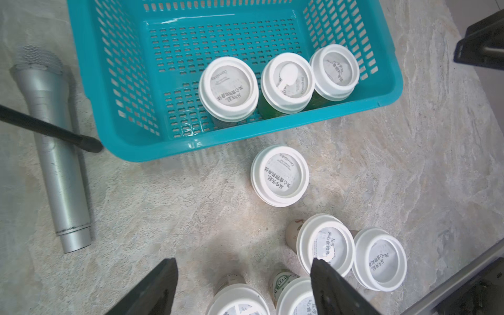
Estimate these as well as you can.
What distance is the grey microphone at 37,73 from the camera at (cm)? Answer in a sentence.
Answer:
Its depth is about 20.0 centimeters.
fingertips to the teal basket at 147,45 under 20 centimeters? Answer yes or no.
Answer:
No
Hey, is the hand aimed at the yogurt cup at 279,169 to within about 2 centimeters? Answer yes or no.
Answer:
No
